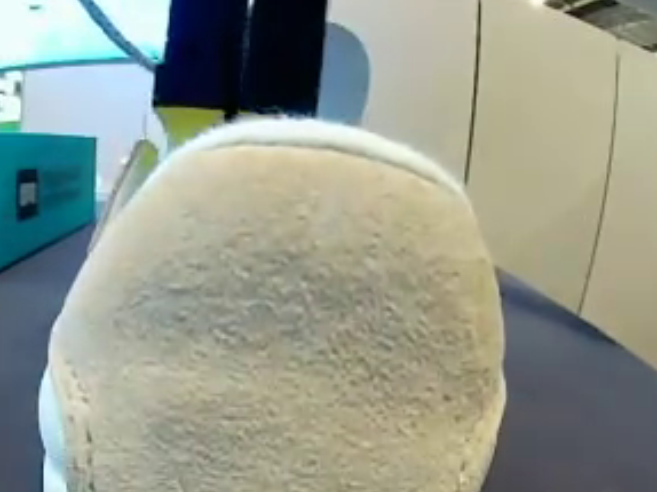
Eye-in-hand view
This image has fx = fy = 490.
**What's the camera depth reading for the surface at column 321, row 438? I need it in centimeters.**
5.8 cm

**Could you tell me how far apart the surface at column 639, row 339 and the surface at column 287, row 225 really are? I need it in centimeters.**
301.8 cm

**How far does the camera sit from the surface at column 507, row 202? I need it in centimeters.**
226.3 cm

**Say which is nearer to the lens: the surface at column 287, row 225 or the surface at column 218, row 74.**
the surface at column 287, row 225

**Checking: how far is the surface at column 507, row 202 from the surface at column 468, row 321? I need it in centimeters.**
236.9 cm

**What's the 3D distance the surface at column 321, row 438 to the surface at column 218, row 74? I need it in centimeters.**
11.1 cm

**Work out how far the surface at column 639, row 339 is from the camera's viewpoint. I need it in centimeters.**
240.0 cm

